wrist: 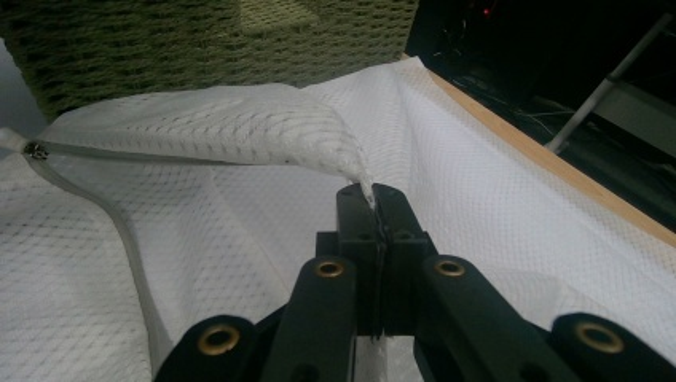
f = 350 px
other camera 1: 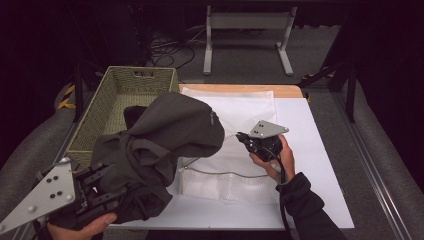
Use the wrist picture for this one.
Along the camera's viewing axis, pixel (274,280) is 22.0 cm out.
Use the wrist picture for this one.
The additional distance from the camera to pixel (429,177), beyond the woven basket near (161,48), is 7.2 cm.
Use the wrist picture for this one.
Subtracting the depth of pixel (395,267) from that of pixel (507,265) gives 19.8 cm.
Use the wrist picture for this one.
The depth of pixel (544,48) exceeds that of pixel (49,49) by 128.7 cm.
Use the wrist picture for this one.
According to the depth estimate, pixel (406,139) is 34.8 cm from the camera.
